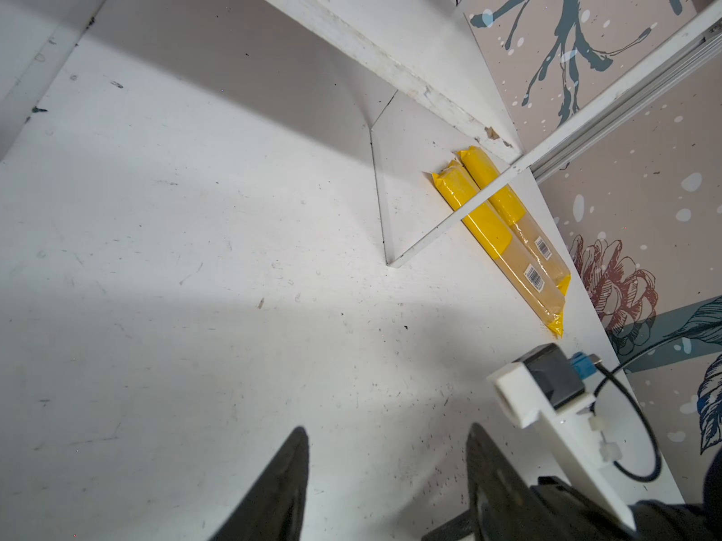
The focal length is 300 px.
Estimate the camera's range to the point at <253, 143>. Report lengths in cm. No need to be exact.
30 cm.

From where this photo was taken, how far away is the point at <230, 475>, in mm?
It's roughly 182 mm from the lens.

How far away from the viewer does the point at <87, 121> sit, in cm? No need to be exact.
Estimated at 22 cm.

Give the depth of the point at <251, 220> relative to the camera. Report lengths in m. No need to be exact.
Roughly 0.26 m from the viewpoint.

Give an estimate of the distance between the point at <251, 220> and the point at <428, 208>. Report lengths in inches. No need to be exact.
Close to 10 in.

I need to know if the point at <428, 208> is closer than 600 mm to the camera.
yep

